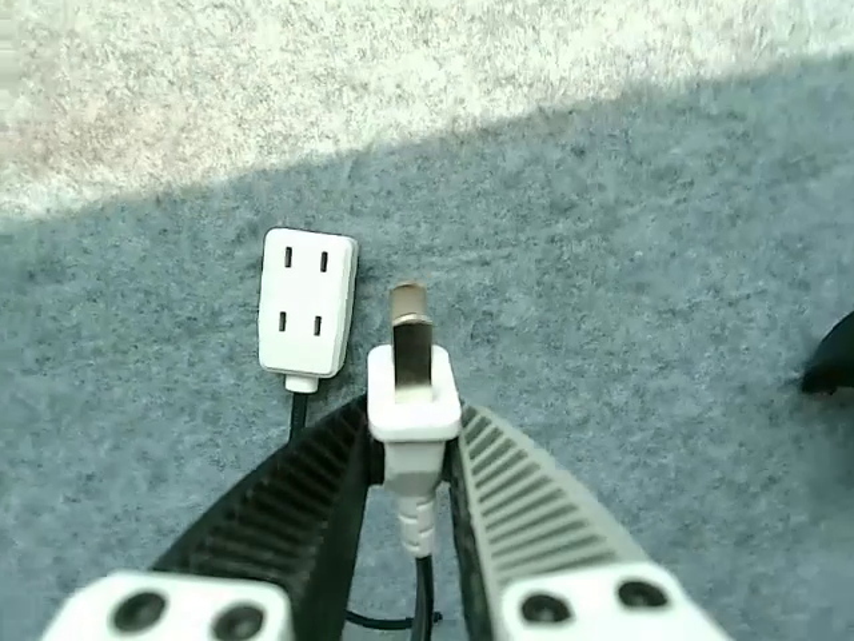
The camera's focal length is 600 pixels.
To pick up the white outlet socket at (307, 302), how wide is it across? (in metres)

Roughly 0.031 metres.

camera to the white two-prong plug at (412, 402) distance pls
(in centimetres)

Roughly 11.4 centimetres.

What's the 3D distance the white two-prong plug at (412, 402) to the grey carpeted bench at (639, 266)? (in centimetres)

Roughly 15.2 centimetres.

